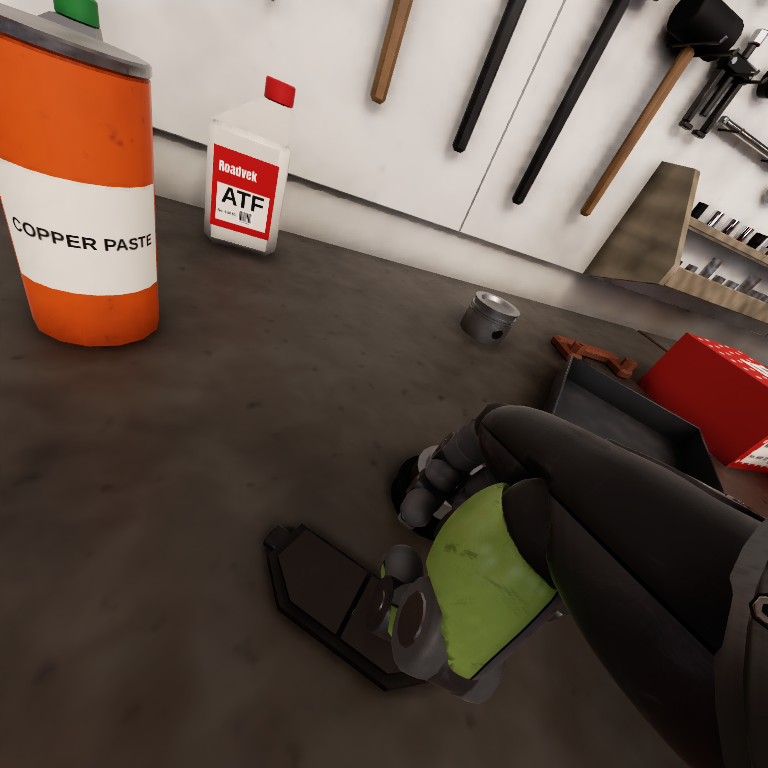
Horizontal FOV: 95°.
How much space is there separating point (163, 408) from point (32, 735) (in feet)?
0.597

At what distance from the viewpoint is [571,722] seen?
20.2cm

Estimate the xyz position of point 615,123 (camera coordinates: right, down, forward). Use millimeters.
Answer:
(432, -486, 655)

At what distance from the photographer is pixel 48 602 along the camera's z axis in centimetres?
16.6

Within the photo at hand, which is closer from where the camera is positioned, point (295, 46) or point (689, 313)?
point (295, 46)

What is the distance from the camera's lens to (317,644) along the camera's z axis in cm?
18.9

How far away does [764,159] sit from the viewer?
30.28 inches

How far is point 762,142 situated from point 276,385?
111.4 centimetres

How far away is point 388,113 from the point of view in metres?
0.571

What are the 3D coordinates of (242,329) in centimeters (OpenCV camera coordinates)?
(-15.5, -6.0, 38.4)

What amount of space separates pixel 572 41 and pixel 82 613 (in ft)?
2.907

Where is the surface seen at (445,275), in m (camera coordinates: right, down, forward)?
(0.141, -0.249, 0.807)

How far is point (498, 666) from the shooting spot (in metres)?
0.088

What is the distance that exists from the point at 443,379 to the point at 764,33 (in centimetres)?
82.1

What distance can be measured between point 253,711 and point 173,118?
2.285 feet

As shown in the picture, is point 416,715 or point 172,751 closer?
point 172,751

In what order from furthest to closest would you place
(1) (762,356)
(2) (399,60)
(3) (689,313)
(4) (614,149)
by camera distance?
(1) (762,356) → (3) (689,313) → (4) (614,149) → (2) (399,60)

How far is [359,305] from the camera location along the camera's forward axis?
531 mm

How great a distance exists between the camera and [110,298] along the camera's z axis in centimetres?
27.6

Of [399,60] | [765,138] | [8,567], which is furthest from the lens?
[765,138]

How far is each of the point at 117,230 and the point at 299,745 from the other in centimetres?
32.6

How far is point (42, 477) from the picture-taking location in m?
0.206

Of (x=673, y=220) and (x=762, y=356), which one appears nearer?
(x=673, y=220)
